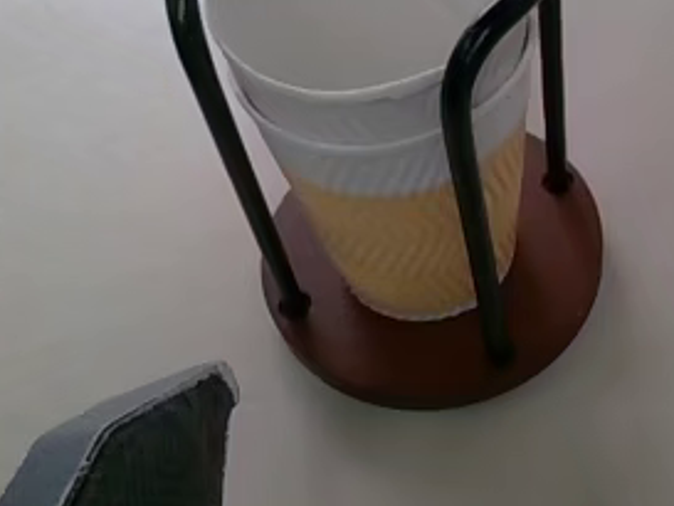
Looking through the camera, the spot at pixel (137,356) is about 29.6 cm away.
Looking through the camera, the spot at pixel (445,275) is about 25.3 cm away.
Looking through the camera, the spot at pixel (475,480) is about 25.6 cm away.
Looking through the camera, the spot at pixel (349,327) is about 28.2 cm away.
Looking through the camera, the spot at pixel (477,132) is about 20.5 cm away.
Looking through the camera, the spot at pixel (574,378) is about 26.9 cm away.
